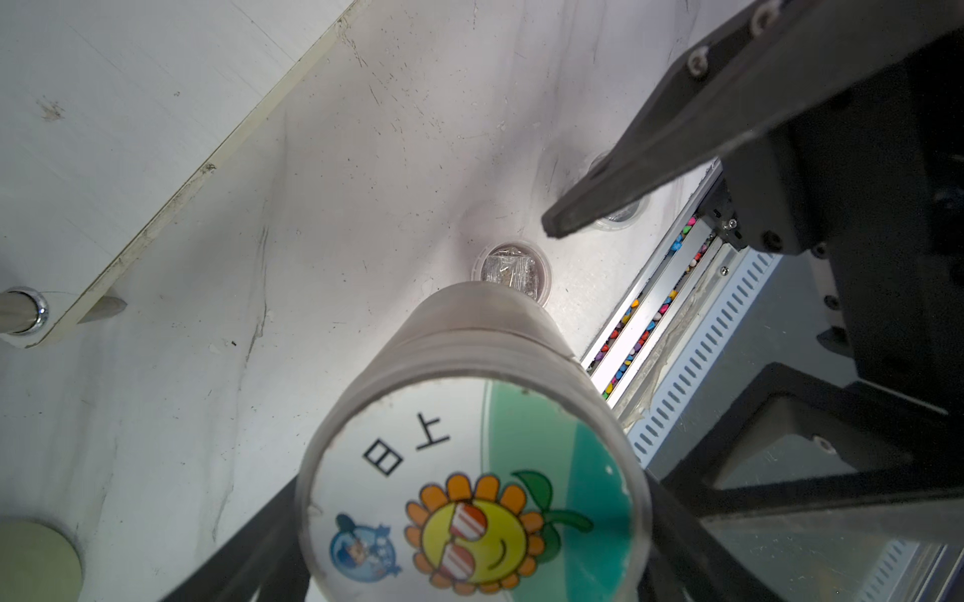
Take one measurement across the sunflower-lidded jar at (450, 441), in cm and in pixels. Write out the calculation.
Physical span ≈ 7.0 cm
Opposite edges: (311, 441), (626, 441)
Span in the image = 626 - 311 = 315 px
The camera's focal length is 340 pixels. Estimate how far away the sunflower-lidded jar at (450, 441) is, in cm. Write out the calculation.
Depth = focal length * physical span / span in the image = 340 * 7.0 / 315 = 7.6 cm
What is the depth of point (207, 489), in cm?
30.6
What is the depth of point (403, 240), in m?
0.334
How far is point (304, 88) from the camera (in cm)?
31.9
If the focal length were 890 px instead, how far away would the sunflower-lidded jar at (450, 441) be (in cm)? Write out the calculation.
Depth = focal length * physical span / span in the image = 890 * 7.0 / 315 = 19.8 cm
